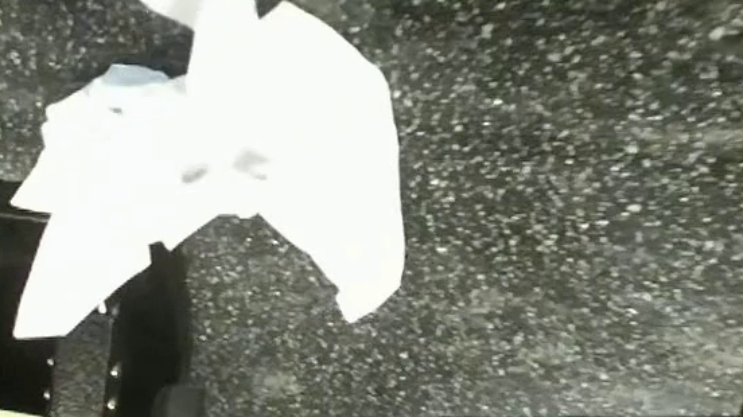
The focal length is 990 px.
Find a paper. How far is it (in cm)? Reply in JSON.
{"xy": [256, 136], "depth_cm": 33.7}
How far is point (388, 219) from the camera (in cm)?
33.8
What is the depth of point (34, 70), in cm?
34.8
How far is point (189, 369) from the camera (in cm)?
46.7
